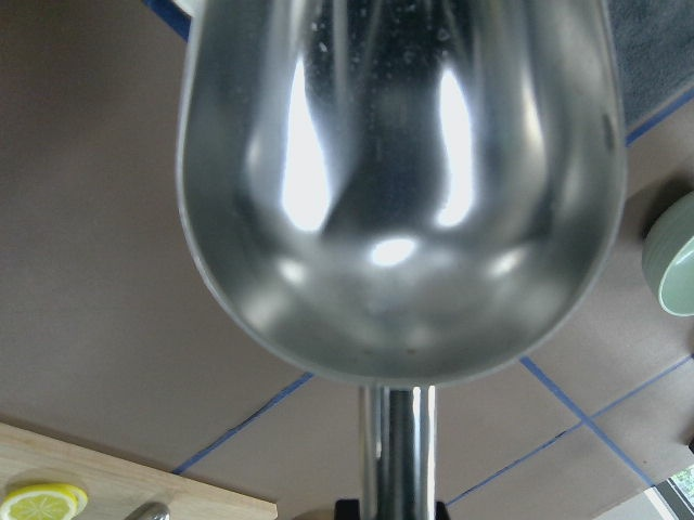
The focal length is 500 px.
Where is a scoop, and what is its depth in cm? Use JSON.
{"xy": [403, 172], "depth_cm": 13.2}
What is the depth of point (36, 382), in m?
0.388
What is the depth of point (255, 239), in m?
0.136
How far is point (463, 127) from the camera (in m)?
0.134
